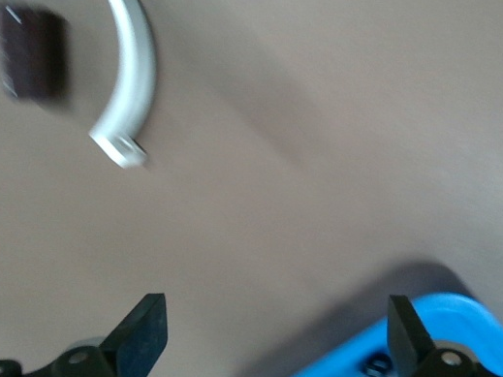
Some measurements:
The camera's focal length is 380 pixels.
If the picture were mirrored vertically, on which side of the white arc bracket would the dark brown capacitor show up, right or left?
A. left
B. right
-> A
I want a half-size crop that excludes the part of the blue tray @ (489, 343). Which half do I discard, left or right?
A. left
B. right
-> B
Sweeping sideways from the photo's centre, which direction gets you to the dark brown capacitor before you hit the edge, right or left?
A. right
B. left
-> B
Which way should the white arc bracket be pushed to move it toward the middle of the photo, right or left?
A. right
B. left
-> A
